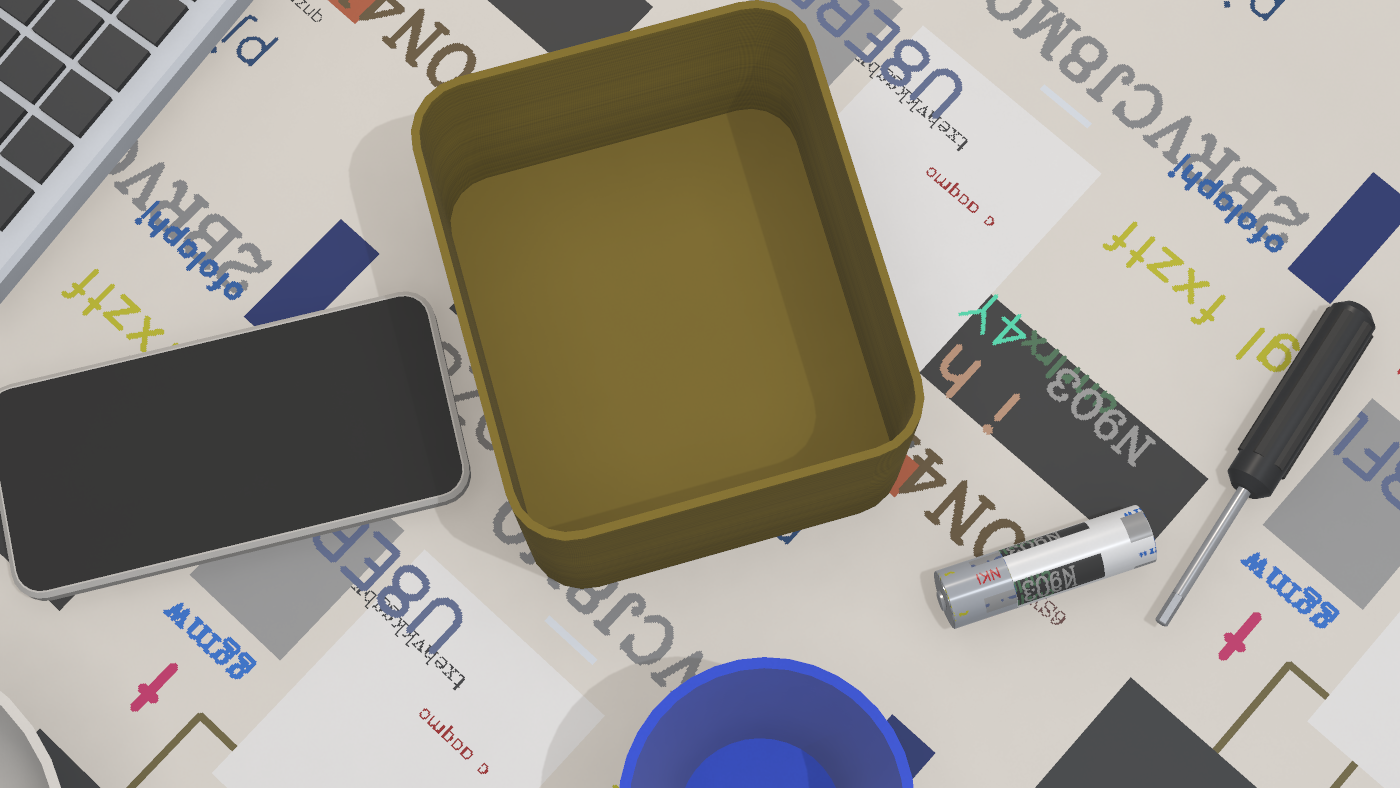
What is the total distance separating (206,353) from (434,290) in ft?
0.240

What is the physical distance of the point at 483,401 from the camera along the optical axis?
62.7 centimetres

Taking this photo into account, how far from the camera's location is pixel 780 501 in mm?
646

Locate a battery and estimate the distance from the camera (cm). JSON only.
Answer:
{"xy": [1045, 566], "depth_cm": 68.0}

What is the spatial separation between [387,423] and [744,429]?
0.361 feet

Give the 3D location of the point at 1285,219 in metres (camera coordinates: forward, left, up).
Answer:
(0.725, -0.186, 0.055)

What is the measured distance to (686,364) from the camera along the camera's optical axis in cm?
71.2

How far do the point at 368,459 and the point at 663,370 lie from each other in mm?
95

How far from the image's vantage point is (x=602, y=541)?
629 mm

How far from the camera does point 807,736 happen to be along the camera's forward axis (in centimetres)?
66.7

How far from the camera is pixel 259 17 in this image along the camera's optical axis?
0.743 meters

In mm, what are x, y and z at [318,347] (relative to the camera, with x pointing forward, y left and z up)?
(708, 118, 14)

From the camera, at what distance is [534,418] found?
70.8cm

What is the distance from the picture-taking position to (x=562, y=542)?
0.621 metres

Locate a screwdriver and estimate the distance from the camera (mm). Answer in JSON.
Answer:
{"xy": [1285, 424], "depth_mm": 693}
